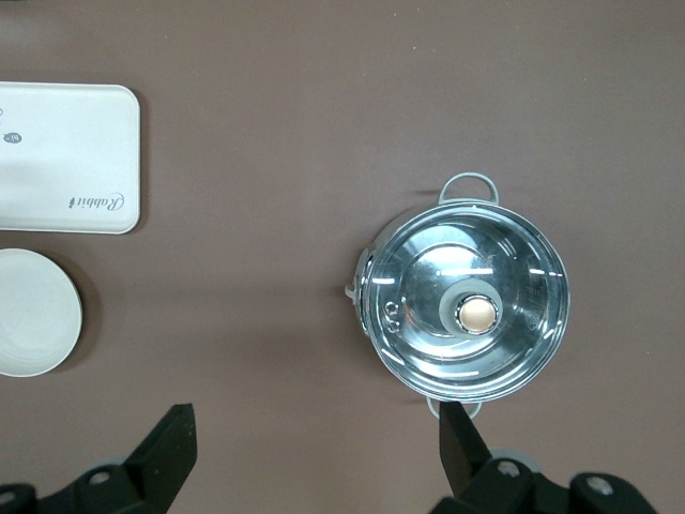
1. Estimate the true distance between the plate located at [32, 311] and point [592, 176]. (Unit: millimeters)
Looks like 879 mm.
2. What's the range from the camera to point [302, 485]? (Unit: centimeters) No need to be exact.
Somewhere near 66 cm.
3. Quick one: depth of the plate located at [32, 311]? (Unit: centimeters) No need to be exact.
The depth is 65 cm.
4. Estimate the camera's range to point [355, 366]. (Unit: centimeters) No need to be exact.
64 cm or so.
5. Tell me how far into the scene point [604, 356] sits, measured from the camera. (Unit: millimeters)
That's 620 mm.
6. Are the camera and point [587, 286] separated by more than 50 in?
No.
